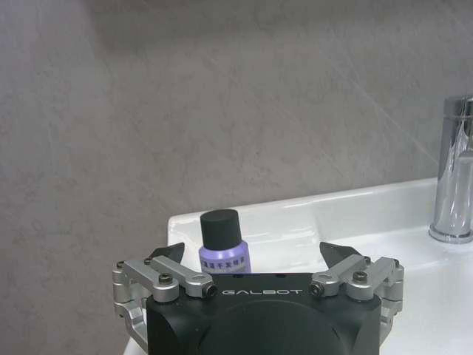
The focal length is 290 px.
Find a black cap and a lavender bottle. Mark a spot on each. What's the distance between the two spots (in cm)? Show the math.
Black cap: pixel (219, 223), depth ≈ 23.5 cm
Lavender bottle: pixel (224, 254), depth ≈ 23.4 cm
Offset across the image ≈ 2.5 cm
Depth offset = 23.5 − 23.4 = 0.1 cm
Total distance = √(offset across the image² + depth offset²) = √(2.5² + 0.1²) = 2.5 cm
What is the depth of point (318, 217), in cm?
42.0
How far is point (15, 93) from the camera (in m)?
0.389
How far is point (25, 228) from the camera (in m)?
0.427
